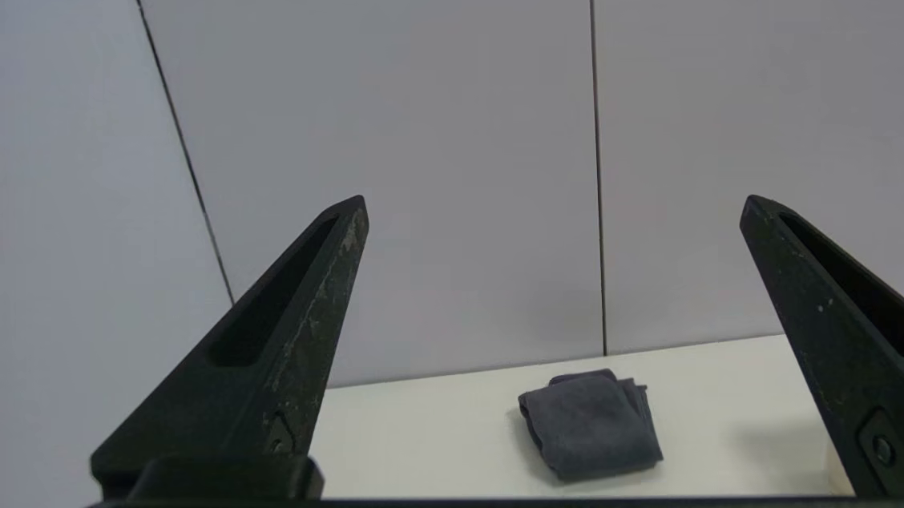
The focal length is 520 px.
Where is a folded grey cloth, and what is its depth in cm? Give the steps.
Pixel: (591, 421)
Edge pixels: (532, 439), (650, 411)
Apparent span = √((650 - 532)² + (439 - 411)²) = 121 px
Real span ≈ 11.7 cm
Depth = focal length × real span / apparent span = 520 × 11.7 / 121 = 50.3 cm
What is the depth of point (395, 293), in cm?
57.3
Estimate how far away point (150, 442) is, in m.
0.062
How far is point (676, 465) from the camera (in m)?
0.453
